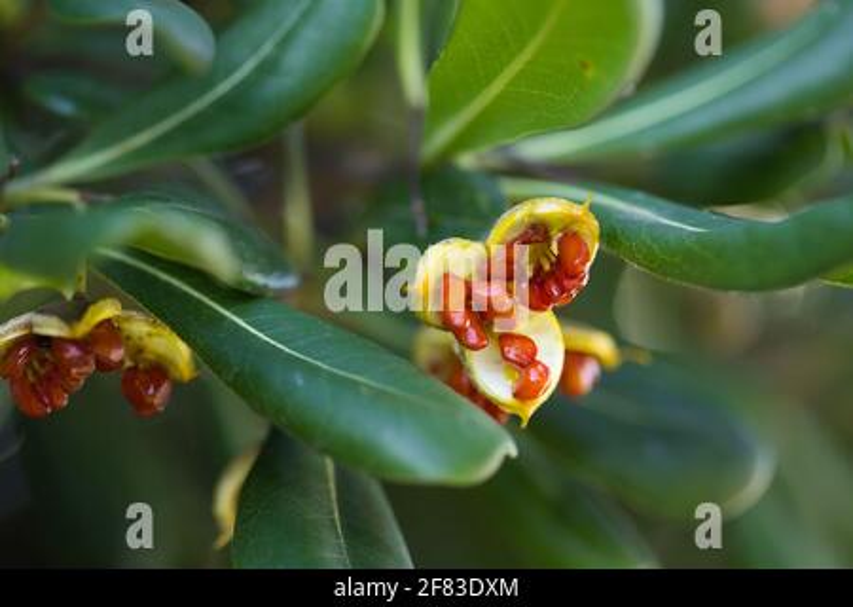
Please report the distance between the lens and the seed cluster seen at (503, 302).
(A) 15.3 centimetres
(B) 37.8 centimetres
(C) 9.8 centimetres
(D) 24.1 centimetres

D

Roughly how far is the yellow seed capsule seen at (550, 220) from the fruit cluster seen at (512, 306) in the actual scene?

1.1 centimetres

In the real world, how wide is the open seed capsule seen at (546, 249)?
(A) 1.3 centimetres
(B) 2.4 centimetres

A

Give me the direct distance from the green leaf seen at (321, 378) to the open seed capsule seen at (546, 249).
(A) 3.3 centimetres
(B) 0.7 centimetres
(C) 1.5 centimetres

A

What's the camera depth reading for the green leaf seen at (321, 378)?
(A) 5.8 centimetres
(B) 11.5 centimetres
(C) 23.0 centimetres

C

